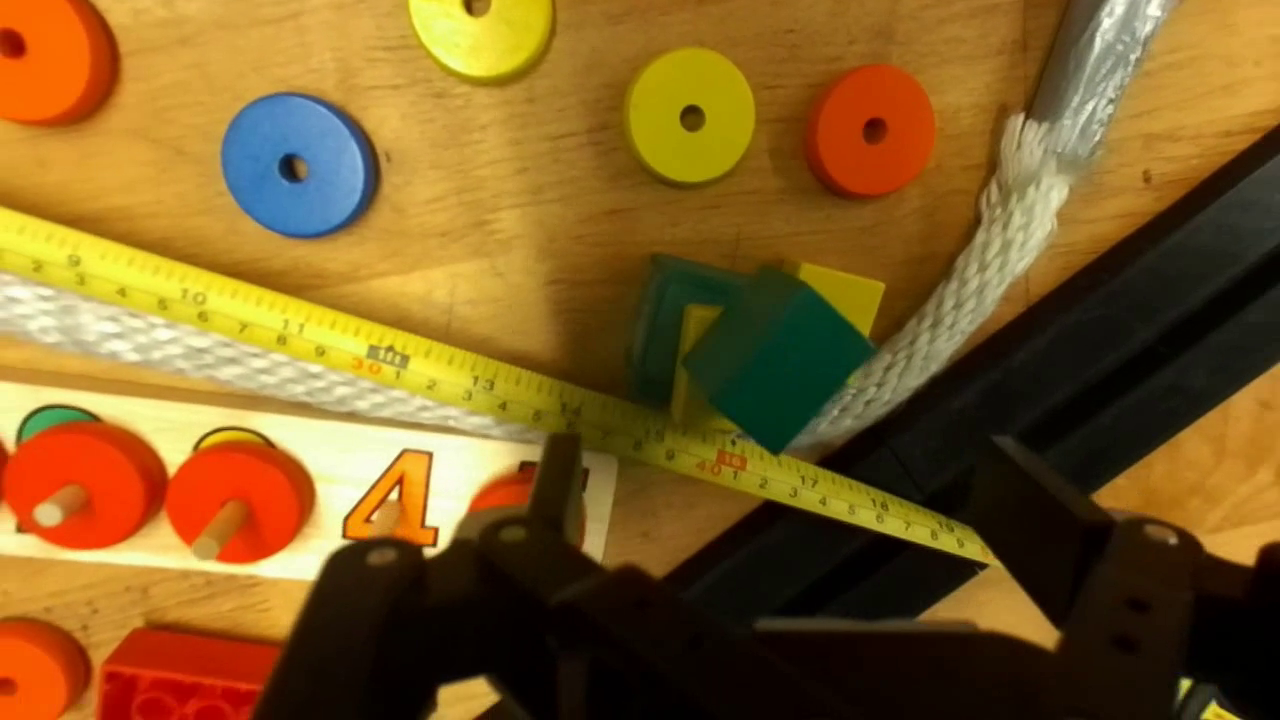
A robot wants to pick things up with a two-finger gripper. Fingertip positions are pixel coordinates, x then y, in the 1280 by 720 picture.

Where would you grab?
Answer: [[855, 34], [878, 219]]

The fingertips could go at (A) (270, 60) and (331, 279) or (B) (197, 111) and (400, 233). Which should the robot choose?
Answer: B

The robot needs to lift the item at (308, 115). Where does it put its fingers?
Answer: [[208, 112], [399, 217]]

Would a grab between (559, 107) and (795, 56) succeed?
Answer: Yes

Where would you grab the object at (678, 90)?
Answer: [[594, 119], [771, 113]]

